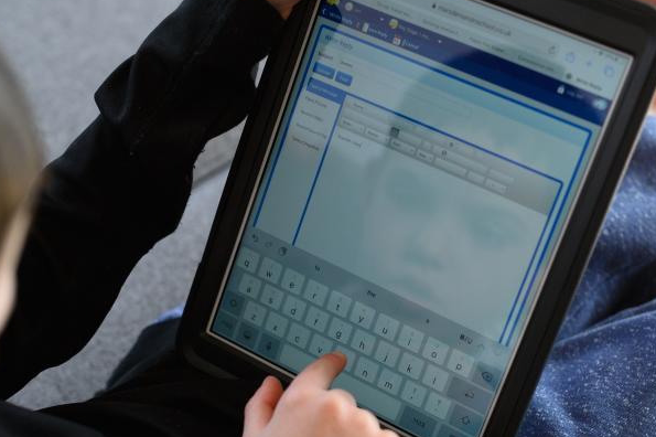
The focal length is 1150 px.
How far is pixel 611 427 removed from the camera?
701mm

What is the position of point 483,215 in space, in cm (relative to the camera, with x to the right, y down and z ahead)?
(8, 0, 61)

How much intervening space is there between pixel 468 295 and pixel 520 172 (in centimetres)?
7

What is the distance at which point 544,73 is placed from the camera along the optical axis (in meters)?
0.59

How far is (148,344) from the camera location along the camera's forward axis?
81 cm

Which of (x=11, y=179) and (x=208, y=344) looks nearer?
(x=11, y=179)

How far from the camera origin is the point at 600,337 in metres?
0.77

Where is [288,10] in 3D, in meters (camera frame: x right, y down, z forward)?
(-0.02, -0.12, 0.67)

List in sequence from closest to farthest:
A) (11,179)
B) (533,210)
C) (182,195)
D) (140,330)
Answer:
(11,179), (533,210), (182,195), (140,330)

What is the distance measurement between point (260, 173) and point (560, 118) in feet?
0.59

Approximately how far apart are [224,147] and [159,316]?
0.19 meters

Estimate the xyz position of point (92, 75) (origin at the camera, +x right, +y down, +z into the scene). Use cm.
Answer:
(-21, -13, 104)

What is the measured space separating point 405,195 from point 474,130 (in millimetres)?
54

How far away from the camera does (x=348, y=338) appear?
26.1 inches

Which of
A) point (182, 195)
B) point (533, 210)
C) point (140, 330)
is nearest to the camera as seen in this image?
point (533, 210)

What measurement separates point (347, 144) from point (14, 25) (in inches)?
21.3

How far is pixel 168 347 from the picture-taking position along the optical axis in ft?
2.51

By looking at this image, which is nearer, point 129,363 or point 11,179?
point 11,179

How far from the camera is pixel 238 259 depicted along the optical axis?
69 cm

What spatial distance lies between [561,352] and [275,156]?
0.25 metres

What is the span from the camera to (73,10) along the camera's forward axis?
1.10 meters

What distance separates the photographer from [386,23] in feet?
2.07
